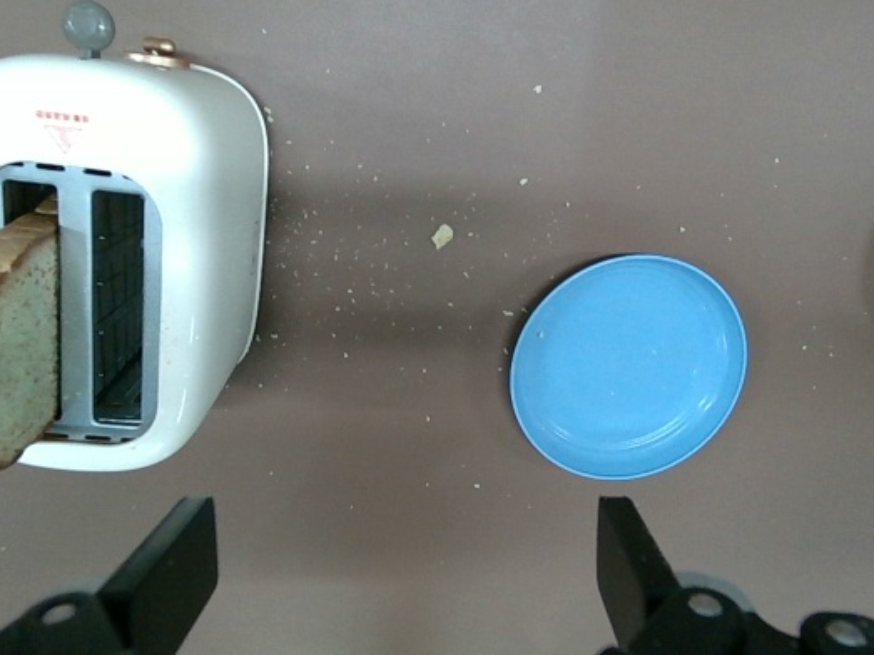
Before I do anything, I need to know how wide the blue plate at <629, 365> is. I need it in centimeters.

about 19.9 centimeters

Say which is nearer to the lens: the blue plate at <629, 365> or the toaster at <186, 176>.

the toaster

